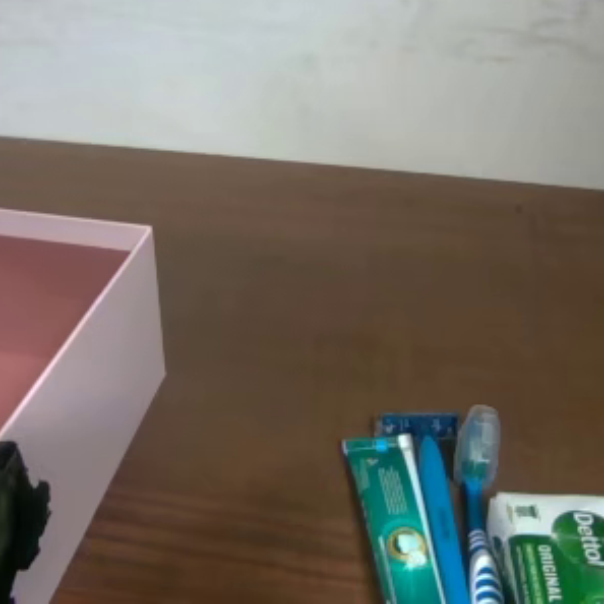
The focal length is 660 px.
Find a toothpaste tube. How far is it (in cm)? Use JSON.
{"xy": [381, 458], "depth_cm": 30.6}
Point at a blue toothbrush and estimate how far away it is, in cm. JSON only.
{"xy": [480, 432], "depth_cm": 30.6}
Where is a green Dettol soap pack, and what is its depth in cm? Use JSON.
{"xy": [562, 533], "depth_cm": 25.1}
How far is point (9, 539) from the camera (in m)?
0.087
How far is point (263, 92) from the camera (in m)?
0.610
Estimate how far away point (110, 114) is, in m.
0.630
